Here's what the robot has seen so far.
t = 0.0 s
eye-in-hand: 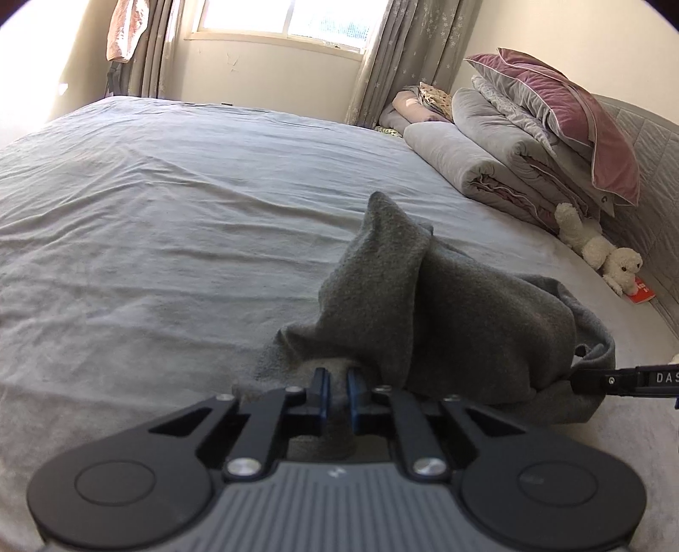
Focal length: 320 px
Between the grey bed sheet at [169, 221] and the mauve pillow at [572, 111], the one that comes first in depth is the grey bed sheet.
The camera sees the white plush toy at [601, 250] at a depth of 61.2 cm.
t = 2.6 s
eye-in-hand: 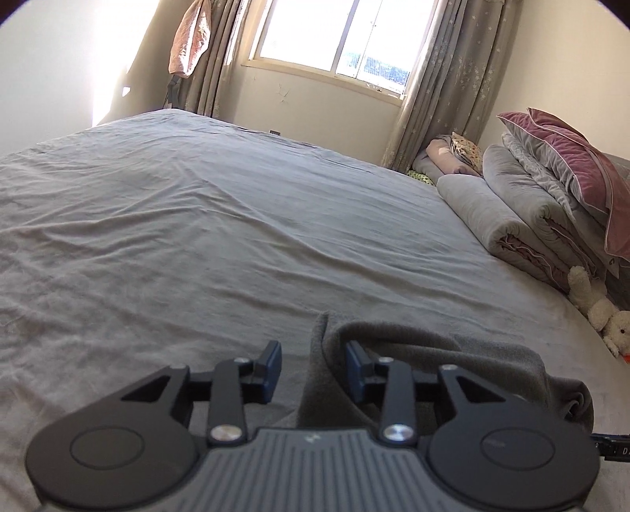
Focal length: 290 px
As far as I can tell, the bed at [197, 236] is 36.1 cm from the camera.
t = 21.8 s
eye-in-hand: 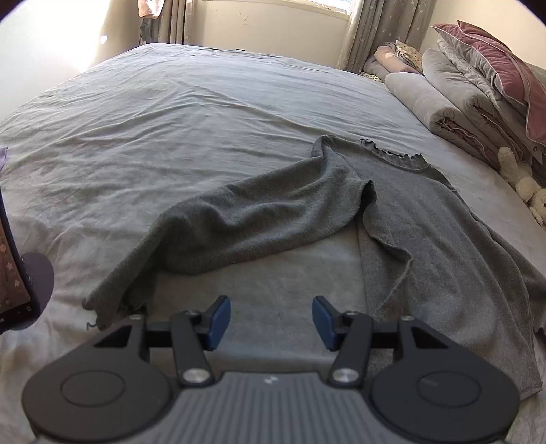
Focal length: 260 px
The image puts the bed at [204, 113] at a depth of 41.8 cm.
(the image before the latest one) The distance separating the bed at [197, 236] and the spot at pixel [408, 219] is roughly 53.6 cm.
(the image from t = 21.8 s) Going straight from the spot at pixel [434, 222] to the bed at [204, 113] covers 42.6 cm.
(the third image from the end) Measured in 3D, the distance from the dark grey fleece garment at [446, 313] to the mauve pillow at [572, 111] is 75.3 cm.
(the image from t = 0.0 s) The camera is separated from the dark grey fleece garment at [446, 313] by 16.4 cm.
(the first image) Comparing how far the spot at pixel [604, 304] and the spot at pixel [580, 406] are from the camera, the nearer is the spot at pixel [580, 406].
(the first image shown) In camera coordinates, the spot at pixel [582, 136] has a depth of 50.6 cm.
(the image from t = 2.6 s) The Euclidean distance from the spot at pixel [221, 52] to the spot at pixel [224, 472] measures 251.8 cm.
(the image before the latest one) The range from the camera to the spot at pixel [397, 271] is 43.9 cm.
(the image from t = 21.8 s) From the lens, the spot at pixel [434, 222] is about 30.8 cm away.
